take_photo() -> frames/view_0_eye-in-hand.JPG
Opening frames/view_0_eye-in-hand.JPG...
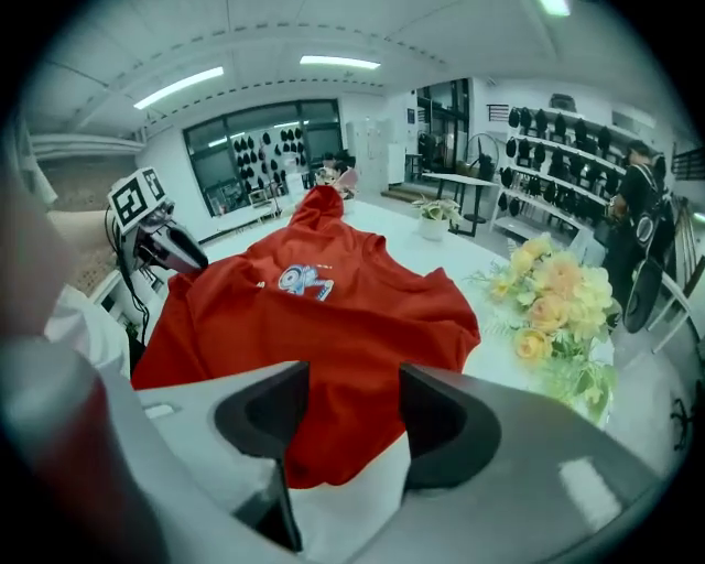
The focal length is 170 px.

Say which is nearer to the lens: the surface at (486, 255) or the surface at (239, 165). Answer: The surface at (486, 255).
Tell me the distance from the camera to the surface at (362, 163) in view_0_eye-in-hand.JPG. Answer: 3.40 metres.
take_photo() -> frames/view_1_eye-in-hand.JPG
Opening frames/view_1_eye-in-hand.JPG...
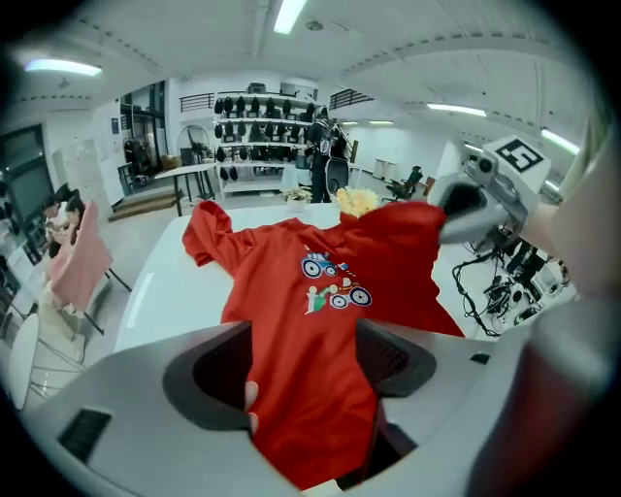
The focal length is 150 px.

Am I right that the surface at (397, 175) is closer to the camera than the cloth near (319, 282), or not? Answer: No.
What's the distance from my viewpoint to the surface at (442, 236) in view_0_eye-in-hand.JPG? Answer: 0.29 metres.
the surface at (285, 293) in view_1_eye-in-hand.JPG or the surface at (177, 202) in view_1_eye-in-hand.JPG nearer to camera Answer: The surface at (285, 293) in view_1_eye-in-hand.JPG.
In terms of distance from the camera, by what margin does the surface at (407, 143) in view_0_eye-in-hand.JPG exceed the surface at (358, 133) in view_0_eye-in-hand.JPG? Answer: 0.76 metres.
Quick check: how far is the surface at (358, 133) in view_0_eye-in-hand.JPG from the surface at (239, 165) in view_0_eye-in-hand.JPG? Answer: 2.74 metres.
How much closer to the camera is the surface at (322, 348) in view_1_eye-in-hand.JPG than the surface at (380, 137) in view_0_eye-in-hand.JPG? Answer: 3.03 metres.
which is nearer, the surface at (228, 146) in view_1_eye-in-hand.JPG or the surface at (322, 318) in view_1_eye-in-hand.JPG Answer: The surface at (322, 318) in view_1_eye-in-hand.JPG.
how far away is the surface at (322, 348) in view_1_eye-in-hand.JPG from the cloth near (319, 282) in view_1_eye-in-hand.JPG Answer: 0.11 metres.
